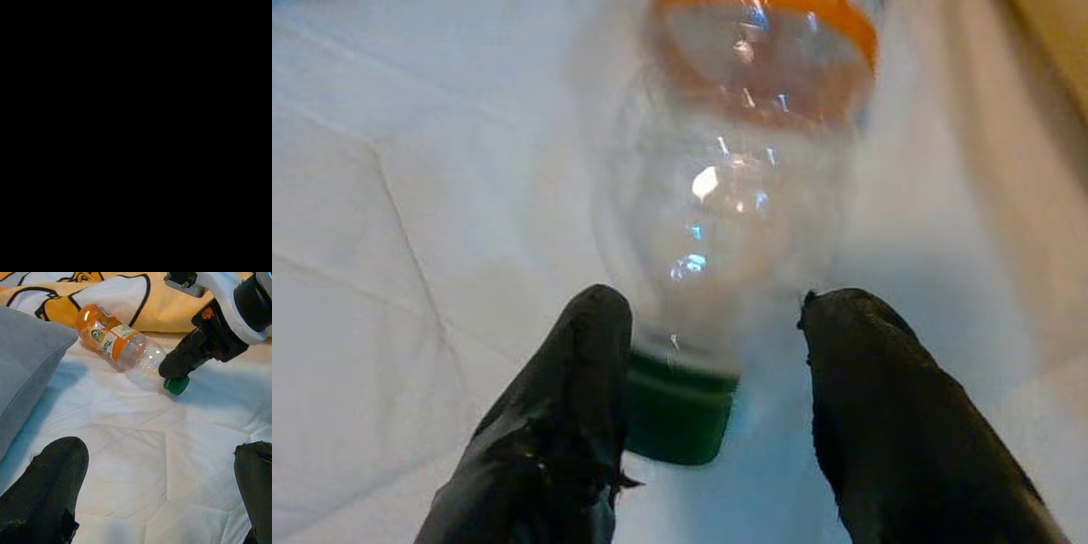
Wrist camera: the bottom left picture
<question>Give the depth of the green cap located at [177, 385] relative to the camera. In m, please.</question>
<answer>Depth: 0.320 metres.</answer>
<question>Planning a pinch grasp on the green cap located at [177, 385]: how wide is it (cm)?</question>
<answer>Somewhere near 2.8 centimetres.</answer>
